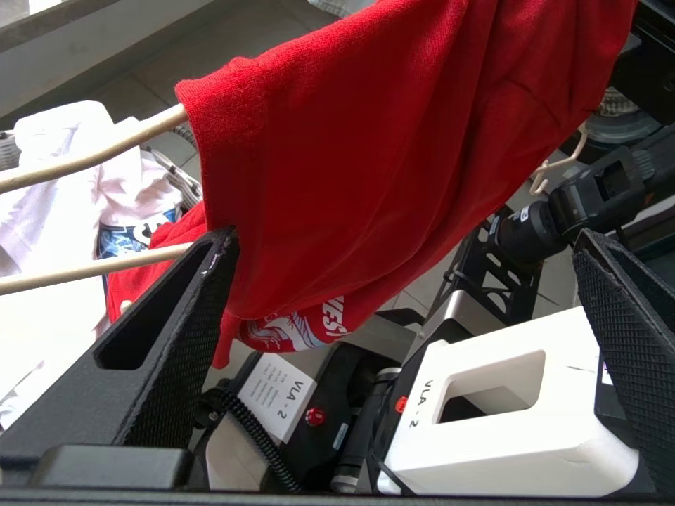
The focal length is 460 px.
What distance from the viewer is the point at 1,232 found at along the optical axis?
0.529 meters

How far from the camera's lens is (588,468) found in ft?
1.069

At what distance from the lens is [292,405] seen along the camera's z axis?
69.0 centimetres

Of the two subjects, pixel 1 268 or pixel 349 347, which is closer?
pixel 1 268

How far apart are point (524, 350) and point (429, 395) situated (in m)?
0.138

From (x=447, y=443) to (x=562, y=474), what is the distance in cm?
11.7

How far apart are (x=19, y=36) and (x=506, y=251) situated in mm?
823

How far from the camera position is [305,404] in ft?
2.297

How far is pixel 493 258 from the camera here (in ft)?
2.324

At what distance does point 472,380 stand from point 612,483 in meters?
0.187

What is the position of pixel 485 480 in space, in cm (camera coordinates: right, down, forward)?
(13.3, 20.5, 39.9)

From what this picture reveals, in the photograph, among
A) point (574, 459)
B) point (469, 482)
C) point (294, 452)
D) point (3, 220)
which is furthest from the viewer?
point (294, 452)

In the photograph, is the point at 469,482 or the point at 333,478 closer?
the point at 469,482

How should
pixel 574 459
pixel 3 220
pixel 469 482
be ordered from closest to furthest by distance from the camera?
pixel 574 459, pixel 469 482, pixel 3 220

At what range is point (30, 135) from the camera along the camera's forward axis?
1.869 ft

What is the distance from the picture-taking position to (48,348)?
19.89 inches

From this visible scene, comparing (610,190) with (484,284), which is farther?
(484,284)

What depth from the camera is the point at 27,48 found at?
771 mm

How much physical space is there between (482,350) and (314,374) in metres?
0.321

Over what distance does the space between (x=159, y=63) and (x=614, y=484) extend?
4.010ft

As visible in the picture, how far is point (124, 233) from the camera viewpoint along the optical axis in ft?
1.968

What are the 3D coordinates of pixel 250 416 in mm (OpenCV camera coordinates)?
(-120, 228, 644)

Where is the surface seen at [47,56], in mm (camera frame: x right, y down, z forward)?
(-505, -344, 833)
